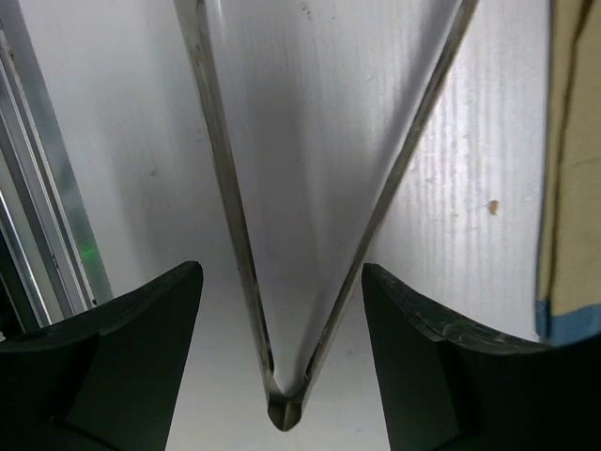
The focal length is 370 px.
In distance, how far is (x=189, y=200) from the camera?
0.189 meters

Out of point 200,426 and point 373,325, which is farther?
point 200,426

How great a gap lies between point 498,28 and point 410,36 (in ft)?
0.110

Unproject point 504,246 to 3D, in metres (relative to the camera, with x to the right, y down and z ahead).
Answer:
(0.099, 0.008, 0.171)

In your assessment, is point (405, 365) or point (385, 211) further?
point (385, 211)

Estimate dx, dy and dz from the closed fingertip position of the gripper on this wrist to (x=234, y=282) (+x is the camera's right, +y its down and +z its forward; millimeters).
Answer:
(-27, 12, 50)

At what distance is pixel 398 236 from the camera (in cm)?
17.8

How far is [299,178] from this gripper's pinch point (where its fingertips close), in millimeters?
50

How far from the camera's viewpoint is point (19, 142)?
0.197m

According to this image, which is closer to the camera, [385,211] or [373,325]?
[373,325]

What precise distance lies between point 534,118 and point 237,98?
0.129 metres

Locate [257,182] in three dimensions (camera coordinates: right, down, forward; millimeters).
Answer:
(-17, -23, 180)

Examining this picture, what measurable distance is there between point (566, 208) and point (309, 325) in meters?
0.133

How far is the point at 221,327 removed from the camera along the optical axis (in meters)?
0.210

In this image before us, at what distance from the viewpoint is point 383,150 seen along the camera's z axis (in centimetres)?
16.7

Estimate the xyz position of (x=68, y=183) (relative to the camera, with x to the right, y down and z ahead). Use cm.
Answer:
(-12.2, -2.5, 19.8)

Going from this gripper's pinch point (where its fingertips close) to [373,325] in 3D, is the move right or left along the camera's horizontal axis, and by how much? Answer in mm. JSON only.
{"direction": "right", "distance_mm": 34}

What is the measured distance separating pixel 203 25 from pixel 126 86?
4.8cm

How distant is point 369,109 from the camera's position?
0.162 m

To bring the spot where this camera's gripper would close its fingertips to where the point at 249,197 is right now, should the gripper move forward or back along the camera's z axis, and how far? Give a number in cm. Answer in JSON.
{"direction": "forward", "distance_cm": 3.4}

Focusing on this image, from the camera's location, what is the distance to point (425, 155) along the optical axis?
0.164m

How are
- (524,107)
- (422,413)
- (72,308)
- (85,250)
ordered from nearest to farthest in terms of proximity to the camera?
(422,413) < (524,107) < (85,250) < (72,308)

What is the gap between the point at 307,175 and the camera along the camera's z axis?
175 mm

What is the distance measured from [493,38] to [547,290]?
4.59 inches

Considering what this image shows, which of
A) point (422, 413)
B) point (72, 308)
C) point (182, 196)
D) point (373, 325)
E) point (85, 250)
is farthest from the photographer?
point (72, 308)

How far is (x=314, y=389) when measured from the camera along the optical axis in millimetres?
214

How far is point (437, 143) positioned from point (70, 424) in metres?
0.159
